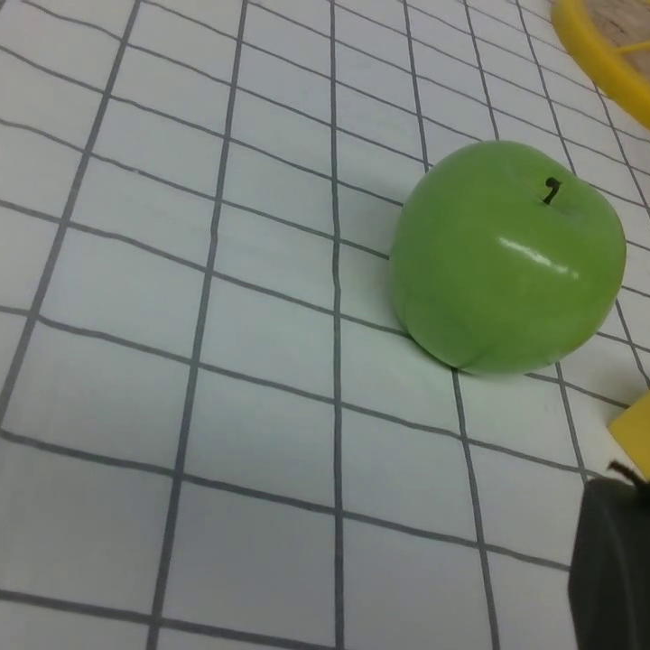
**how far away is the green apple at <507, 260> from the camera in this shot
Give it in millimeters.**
252

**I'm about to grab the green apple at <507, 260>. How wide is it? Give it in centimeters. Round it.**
8

